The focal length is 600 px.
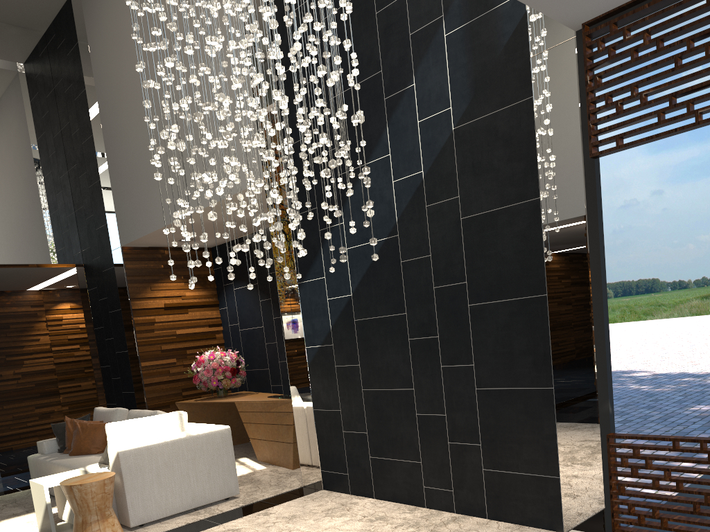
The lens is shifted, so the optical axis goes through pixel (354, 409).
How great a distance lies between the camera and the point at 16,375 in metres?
10.7

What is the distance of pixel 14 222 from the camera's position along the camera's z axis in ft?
26.3

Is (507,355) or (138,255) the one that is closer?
(507,355)

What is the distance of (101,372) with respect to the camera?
29.0ft

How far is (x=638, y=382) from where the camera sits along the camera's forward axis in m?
3.23

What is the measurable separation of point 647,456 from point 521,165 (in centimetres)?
181

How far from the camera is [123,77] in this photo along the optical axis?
6835 millimetres

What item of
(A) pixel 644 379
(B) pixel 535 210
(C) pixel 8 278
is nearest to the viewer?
(A) pixel 644 379

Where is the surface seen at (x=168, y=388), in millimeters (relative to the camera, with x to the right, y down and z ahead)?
(-2516, -287, 8081)

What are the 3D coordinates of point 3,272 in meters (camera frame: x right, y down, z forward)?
(-5.05, -1.97, 8.60)

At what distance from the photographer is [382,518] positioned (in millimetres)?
4407

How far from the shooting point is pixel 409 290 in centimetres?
430

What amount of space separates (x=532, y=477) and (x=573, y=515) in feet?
1.10

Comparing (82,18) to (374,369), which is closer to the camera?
(374,369)

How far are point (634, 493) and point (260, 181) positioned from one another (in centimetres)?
256

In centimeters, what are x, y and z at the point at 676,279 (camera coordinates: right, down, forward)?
(162, -66, 301)

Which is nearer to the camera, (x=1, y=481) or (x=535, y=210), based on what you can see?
(x=535, y=210)

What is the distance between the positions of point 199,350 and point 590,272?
6.15m

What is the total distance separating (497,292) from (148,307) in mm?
5503

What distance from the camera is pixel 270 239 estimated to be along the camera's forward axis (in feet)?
24.5

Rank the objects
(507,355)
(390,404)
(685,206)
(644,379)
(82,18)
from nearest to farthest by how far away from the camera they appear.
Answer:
(685,206) → (644,379) → (507,355) → (390,404) → (82,18)

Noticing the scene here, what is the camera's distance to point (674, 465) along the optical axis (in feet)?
10.4

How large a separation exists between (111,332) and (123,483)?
4.21 meters
